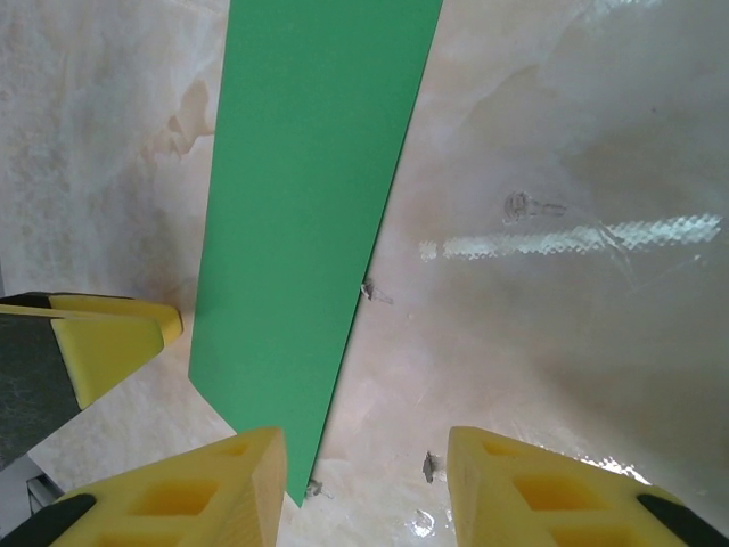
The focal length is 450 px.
distant one of the point at column 237, row 24, the point at column 394, row 319 - The point at column 237, row 24.
spatial distance the point at column 578, row 106 to the green paper at column 312, row 215 - 8.8 centimetres.
the green paper at column 312, row 215 observed depth - 15.4 centimetres.
depth to the point at column 65, row 304 - 20.7 centimetres.
lens-to-point at column 578, row 106 distance - 9.5 centimetres.
lens-to-point at column 414, row 180 distance - 12.5 centimetres.
the point at column 65, row 304 to the point at column 181, row 206 straight line - 7.0 centimetres.
